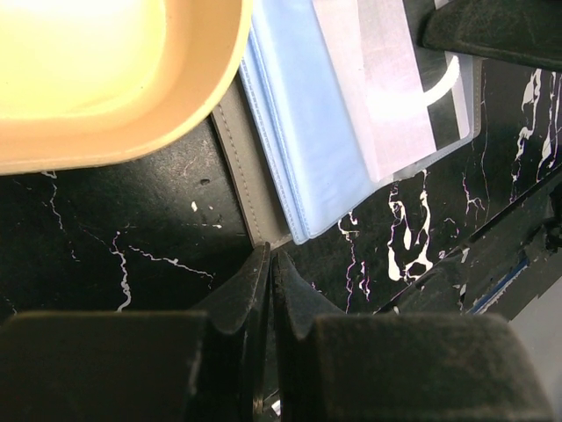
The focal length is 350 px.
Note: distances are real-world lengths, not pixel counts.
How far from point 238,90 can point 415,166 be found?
4.43 inches

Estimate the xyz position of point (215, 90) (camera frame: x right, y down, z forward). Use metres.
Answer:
(-0.013, -0.027, 0.077)

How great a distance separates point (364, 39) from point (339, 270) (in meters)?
0.109

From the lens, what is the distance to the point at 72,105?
0.097 m

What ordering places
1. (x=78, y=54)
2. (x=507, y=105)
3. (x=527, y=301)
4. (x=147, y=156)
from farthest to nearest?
1. (x=527, y=301)
2. (x=507, y=105)
3. (x=147, y=156)
4. (x=78, y=54)

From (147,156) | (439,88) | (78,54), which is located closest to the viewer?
(78,54)

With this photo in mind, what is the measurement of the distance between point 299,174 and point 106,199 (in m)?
0.069

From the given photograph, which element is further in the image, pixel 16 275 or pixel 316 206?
pixel 316 206

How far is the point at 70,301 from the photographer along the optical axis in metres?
0.116

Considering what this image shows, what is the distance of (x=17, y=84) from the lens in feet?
0.296

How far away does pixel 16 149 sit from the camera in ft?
0.227

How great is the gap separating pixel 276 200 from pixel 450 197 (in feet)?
0.436

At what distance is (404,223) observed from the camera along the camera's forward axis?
0.199m

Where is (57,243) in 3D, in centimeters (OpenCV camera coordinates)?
(-7.0, 1.0, 11.0)

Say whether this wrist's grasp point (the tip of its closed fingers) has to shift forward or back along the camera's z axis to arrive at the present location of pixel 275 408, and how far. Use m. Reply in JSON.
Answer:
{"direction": "forward", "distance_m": 0.039}

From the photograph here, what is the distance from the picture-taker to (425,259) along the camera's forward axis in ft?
0.723

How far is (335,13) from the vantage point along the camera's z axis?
0.128 meters

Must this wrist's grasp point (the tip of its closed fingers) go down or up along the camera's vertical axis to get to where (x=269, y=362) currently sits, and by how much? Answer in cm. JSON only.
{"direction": "down", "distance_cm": 5.7}

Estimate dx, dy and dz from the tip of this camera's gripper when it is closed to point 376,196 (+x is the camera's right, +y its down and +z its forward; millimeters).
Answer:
(55, -28, 32)

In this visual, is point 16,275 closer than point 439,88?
Yes

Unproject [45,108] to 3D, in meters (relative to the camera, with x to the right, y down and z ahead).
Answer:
(-0.064, -0.029, 0.094)

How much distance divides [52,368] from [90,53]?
95mm

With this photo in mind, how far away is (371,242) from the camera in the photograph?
7.42 inches

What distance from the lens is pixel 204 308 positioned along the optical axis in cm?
8.4

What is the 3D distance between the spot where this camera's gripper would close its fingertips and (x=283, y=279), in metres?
0.044

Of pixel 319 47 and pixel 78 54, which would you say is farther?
pixel 319 47

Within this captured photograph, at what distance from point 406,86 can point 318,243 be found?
8.5 centimetres
